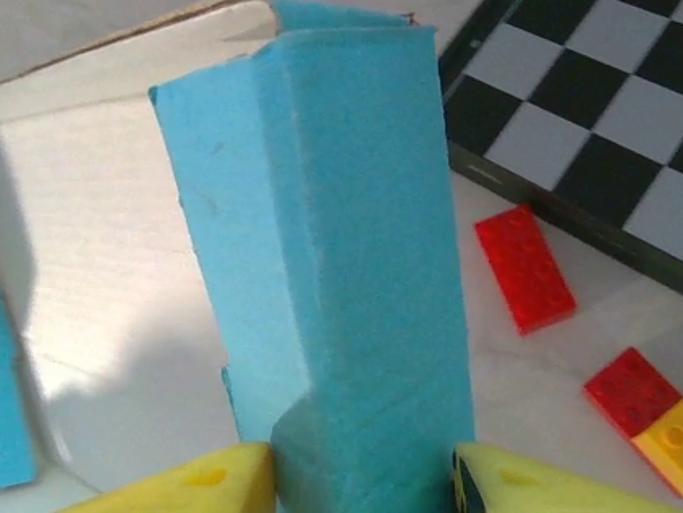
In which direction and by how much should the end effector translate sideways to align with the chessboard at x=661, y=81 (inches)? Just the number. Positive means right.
+6.3
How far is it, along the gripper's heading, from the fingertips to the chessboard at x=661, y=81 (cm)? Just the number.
26.5
